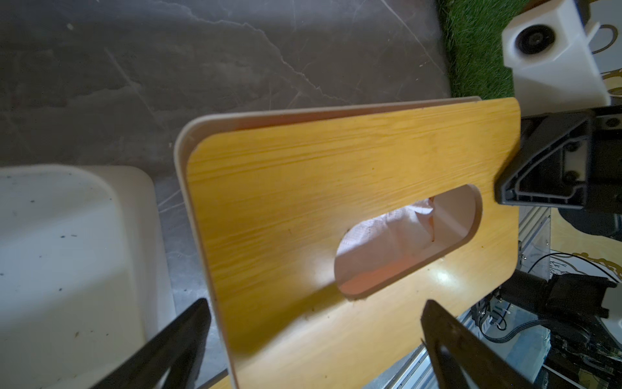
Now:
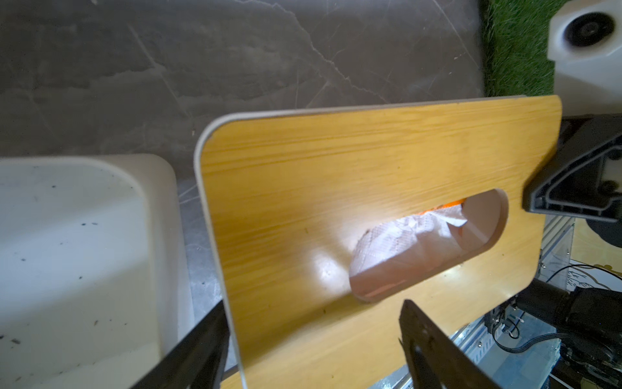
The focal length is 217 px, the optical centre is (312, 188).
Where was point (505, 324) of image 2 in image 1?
[492, 317]
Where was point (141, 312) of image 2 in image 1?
[122, 321]
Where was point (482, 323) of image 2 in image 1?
[469, 316]
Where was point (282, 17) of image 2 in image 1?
[252, 35]
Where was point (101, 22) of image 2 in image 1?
[77, 45]
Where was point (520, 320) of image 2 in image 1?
[507, 312]
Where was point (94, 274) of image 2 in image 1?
[73, 286]
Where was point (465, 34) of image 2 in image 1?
[428, 43]
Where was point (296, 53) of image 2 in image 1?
[267, 67]
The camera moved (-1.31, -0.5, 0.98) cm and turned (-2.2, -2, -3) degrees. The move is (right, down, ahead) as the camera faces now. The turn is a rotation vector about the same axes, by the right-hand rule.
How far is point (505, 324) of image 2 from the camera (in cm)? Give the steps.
In image 1: (492, 317)
Lens distortion: small, but non-square pixels can throw off triangulation
Estimated depth ≈ 41.2 cm
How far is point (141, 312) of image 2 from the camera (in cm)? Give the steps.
In image 1: (122, 321)
Lens distortion: small, but non-square pixels can throw off triangulation
Estimated depth ≈ 14.3 cm
